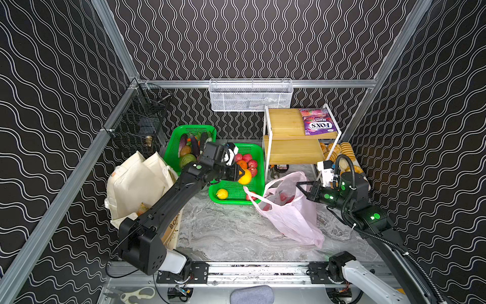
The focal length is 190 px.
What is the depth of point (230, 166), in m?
0.71
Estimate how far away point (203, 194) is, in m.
0.99
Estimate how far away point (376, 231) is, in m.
0.47
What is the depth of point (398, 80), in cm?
83.1
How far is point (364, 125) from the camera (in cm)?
107.2
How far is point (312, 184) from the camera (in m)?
0.64
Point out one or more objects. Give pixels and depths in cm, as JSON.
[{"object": "purple eggplant", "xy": [183, 141], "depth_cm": 117.5}, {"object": "purple Fox's berries candy bag", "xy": [316, 121], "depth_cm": 79.8}, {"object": "white wooden two-tier shelf", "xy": [291, 137], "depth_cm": 79.0}]
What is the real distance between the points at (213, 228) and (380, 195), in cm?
82.7
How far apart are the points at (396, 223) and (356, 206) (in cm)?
50.0
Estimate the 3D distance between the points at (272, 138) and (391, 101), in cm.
59.7
